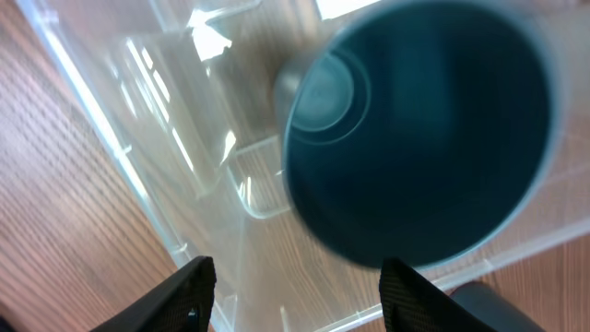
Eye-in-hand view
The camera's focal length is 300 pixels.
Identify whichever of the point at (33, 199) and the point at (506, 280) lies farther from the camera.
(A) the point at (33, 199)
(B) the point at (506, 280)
B

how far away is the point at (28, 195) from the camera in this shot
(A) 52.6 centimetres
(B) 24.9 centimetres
B

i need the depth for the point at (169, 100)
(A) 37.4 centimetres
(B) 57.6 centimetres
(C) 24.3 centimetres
C

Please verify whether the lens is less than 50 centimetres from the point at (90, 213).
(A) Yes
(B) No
A

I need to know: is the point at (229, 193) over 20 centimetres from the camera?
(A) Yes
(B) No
A

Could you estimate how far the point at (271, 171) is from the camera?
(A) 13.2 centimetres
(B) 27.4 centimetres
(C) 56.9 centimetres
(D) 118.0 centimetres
B

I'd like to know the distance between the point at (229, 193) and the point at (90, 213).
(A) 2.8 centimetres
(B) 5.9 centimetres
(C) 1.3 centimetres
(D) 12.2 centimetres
D

